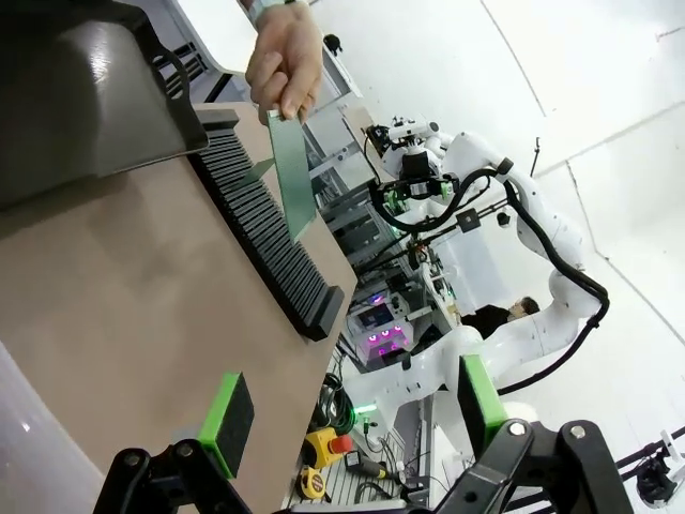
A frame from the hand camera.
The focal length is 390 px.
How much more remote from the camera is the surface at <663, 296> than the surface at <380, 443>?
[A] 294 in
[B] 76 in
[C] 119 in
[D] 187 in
B
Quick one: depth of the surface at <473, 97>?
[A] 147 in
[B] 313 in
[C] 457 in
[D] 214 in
A
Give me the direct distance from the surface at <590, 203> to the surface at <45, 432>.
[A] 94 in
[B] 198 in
B
